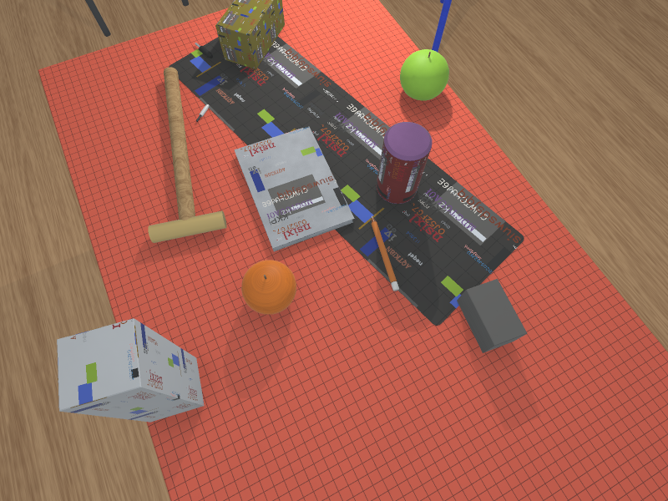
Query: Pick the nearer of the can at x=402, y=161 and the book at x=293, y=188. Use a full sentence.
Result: Out of the can at x=402, y=161 and the book at x=293, y=188, closest to the camera is the can.
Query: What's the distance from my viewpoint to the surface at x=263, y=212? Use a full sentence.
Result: The surface at x=263, y=212 is at a depth of 0.661 m.
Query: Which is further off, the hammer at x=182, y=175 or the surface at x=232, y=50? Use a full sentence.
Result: Of the hammer at x=182, y=175 and the surface at x=232, y=50, the one sitting further away is the surface at x=232, y=50.
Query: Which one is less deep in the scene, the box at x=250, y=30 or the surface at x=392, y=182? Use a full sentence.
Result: Between the surface at x=392, y=182 and the box at x=250, y=30, the nearer to the camera turns out to be the surface at x=392, y=182.
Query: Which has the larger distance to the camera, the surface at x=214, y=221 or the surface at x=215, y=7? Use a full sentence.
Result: Of the surface at x=214, y=221 and the surface at x=215, y=7, the one farther from the camera is the surface at x=215, y=7.
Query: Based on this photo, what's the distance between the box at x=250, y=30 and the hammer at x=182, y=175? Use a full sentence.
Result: The direct distance between the box at x=250, y=30 and the hammer at x=182, y=175 works out to 0.285 m.
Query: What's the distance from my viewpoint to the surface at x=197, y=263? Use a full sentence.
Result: In camera coordinates, the surface at x=197, y=263 has a depth of 0.641 m.
